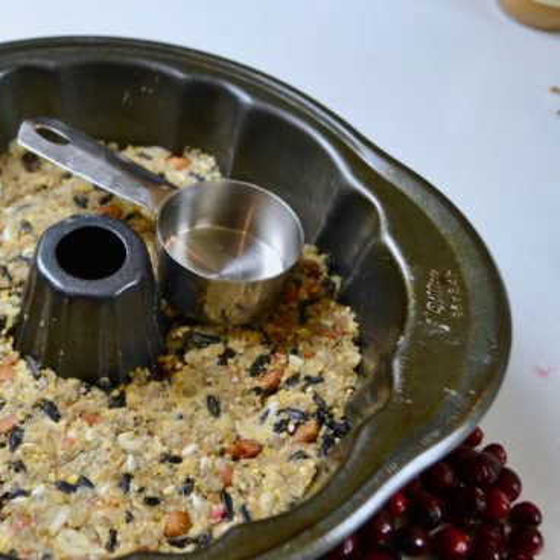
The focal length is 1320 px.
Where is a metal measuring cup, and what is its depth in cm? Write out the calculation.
Location: (192, 227)
Endpoints: (25, 120), (283, 285)
Apparent size = √((283 - 25)² + (285 - 120)²) = 306 px
Real size ≈ 11.9 cm
Depth = focal length × real size / apparent size = 1320 × 11.9 / 306 = 51.3 cm
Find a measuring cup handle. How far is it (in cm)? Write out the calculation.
Location: (93, 162)
Endpoints: (22, 125), (165, 197)
Apparent size = √((165 - 22)² + (197 - 125)²) = 160 px
Real size ≈ 6.2 cm
Depth = focal length × real size / apparent size = 1320 × 6.2 / 160 = 51.1 cm
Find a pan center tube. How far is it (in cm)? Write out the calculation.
Location: (90, 302)
Endpoints: (87, 215), (95, 381)
Apparent size = √((95 - 87)² + (381 - 215)²) = 166 px
Real size ≈ 5.8 cm
Depth = focal length × real size / apparent size = 1320 × 5.8 / 166 = 46.1 cm
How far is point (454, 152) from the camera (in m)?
0.59
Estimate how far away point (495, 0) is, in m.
0.66
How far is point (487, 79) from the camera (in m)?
0.62
